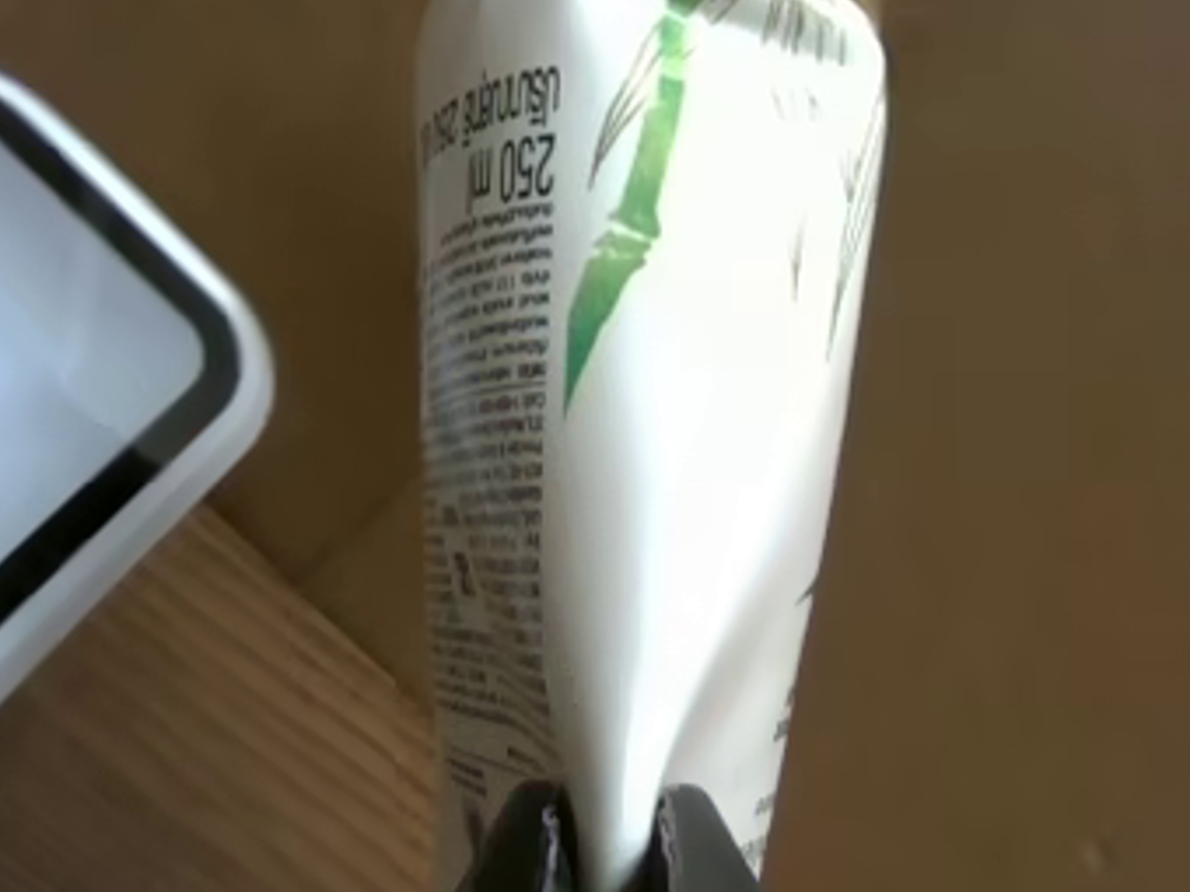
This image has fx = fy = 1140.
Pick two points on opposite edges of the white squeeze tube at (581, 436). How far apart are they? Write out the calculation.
Physical size ≈ 3.7 cm
Endpoints: (426, 434), (839, 440)
Size in the image = √((839 - 426)² + (440 - 434)²) = 413 px
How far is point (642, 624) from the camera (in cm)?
8.9
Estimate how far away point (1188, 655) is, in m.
0.264
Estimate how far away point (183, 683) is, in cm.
25.8
